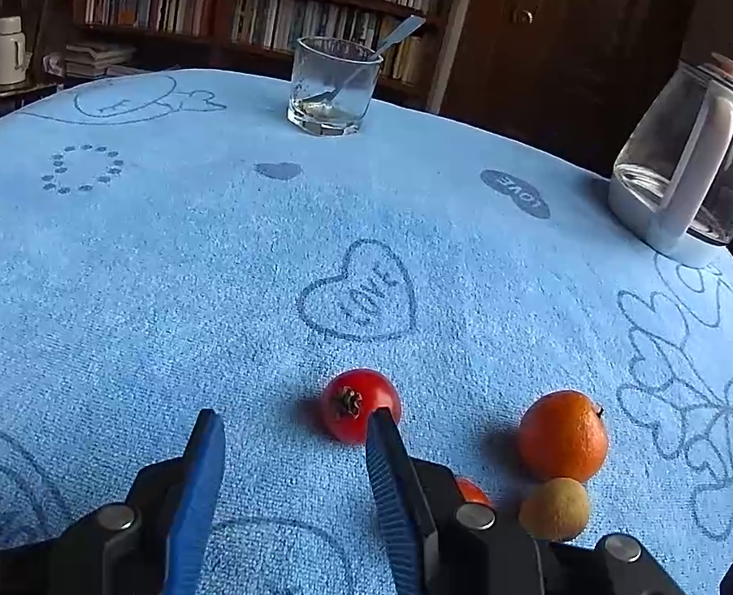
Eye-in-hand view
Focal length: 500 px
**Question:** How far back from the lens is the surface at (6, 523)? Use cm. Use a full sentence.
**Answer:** The surface at (6, 523) has a depth from the camera of 11 centimetres.

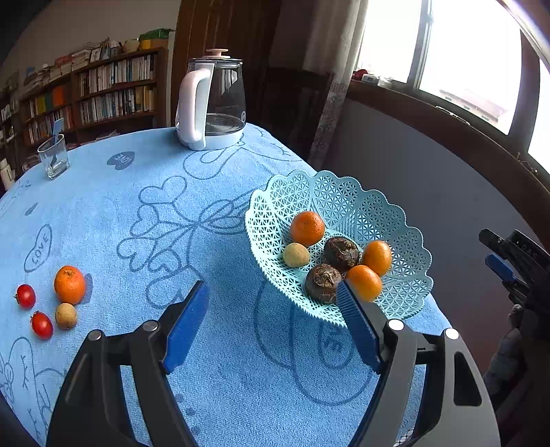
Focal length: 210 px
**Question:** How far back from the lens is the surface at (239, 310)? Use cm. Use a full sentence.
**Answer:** The surface at (239, 310) has a depth from the camera of 18 centimetres.

